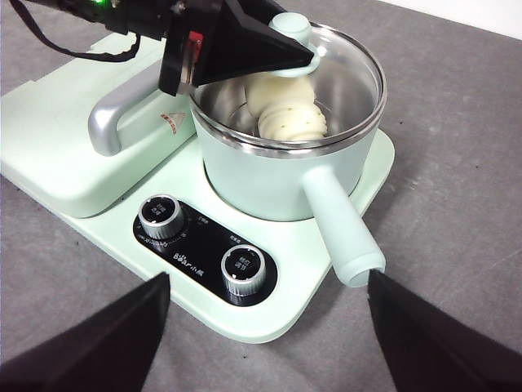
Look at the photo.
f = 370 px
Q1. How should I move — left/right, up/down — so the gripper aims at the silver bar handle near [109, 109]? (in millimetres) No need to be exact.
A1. Left: 128 millimetres, then up: 28 millimetres.

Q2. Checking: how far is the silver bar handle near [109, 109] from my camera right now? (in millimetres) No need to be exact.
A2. About 298 millimetres.

